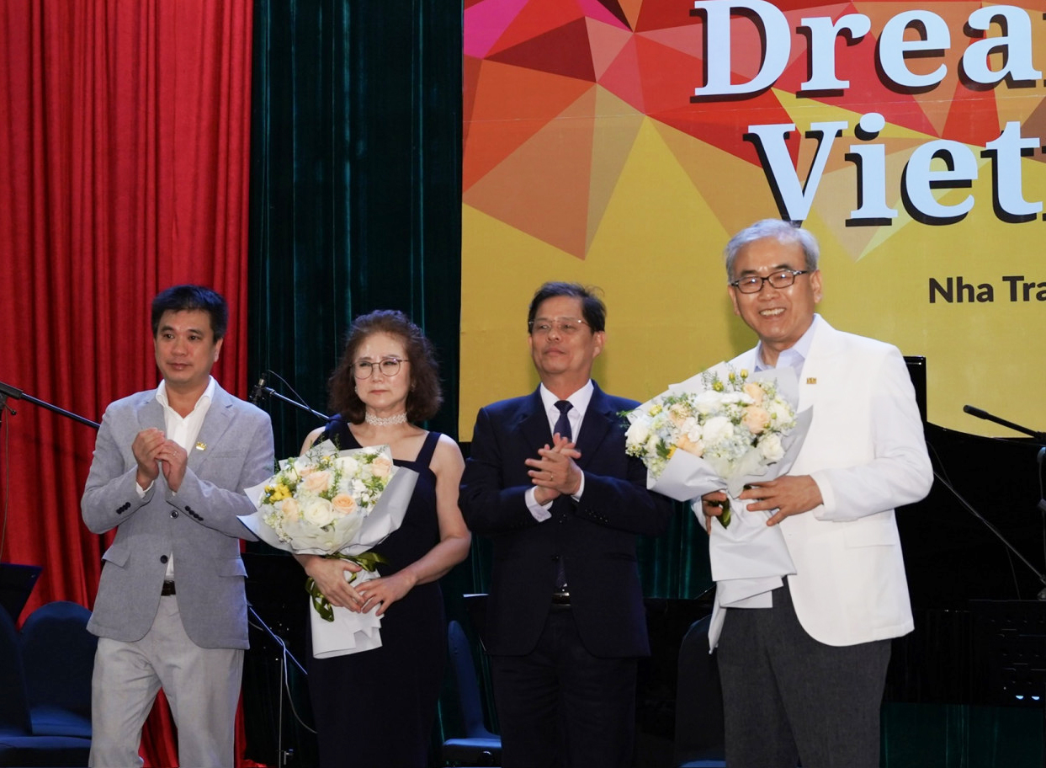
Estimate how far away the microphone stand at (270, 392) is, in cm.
516.4
